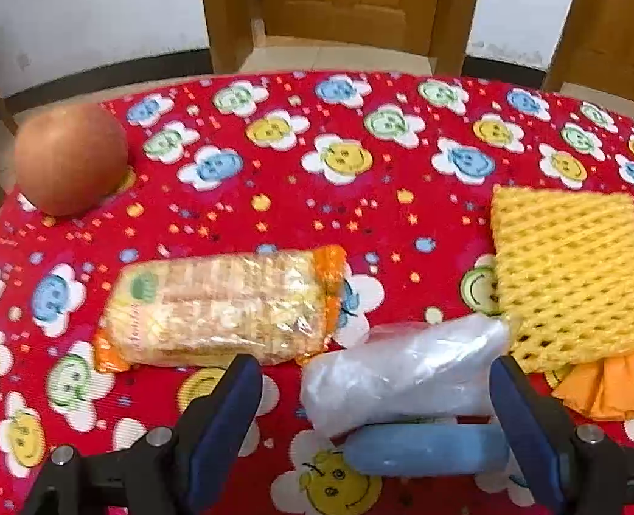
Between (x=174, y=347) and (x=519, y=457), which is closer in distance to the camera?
(x=519, y=457)

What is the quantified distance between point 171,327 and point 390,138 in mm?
159

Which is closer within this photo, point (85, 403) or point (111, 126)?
point (85, 403)

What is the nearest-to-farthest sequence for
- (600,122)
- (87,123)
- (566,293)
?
(566,293) → (87,123) → (600,122)

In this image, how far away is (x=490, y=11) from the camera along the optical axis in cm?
100.3

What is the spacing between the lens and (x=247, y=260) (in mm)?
146

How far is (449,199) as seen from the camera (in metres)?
0.182

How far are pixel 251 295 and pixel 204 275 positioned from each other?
0.021m

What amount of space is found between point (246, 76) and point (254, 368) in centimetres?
23.5

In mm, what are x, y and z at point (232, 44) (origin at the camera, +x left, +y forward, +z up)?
(369, 1297, 838)

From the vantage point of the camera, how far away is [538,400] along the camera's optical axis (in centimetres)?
7.7

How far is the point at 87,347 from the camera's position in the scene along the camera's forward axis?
146 mm

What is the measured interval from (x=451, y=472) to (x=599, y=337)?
72 millimetres

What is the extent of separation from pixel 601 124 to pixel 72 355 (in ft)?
1.276

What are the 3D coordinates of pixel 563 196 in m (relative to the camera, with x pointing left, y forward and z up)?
(-0.107, 0.137, 0.028)

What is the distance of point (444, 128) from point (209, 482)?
22.4 cm

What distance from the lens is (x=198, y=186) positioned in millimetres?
197

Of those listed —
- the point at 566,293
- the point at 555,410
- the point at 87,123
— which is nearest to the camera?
the point at 555,410

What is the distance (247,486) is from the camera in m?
0.113

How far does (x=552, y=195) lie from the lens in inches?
5.48

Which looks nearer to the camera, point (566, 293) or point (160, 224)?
point (566, 293)

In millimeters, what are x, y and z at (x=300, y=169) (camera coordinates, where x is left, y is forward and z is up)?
(9, 200, 47)

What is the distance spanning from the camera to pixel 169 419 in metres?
0.128
